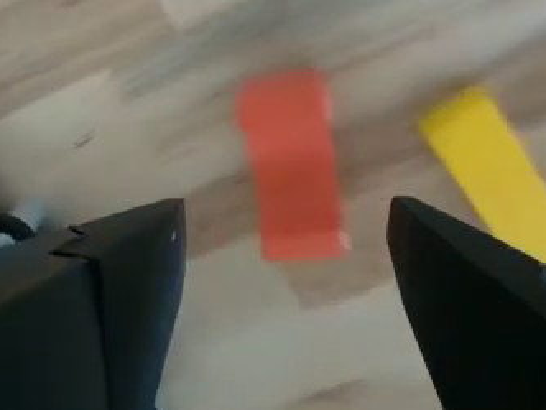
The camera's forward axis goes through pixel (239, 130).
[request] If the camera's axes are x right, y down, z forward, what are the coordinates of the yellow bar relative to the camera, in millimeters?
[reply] [79, 0, 186]
